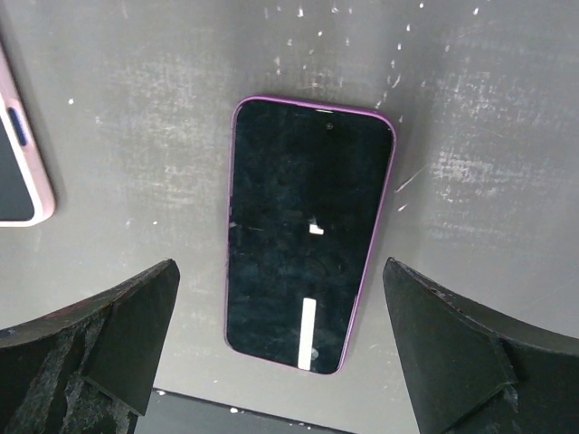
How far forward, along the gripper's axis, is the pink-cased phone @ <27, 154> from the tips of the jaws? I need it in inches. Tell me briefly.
Approximately 2.5 inches.
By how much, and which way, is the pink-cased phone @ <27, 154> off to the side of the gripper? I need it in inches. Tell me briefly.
Close to 5.2 inches to the left.
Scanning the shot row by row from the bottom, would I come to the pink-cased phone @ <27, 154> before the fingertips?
No.
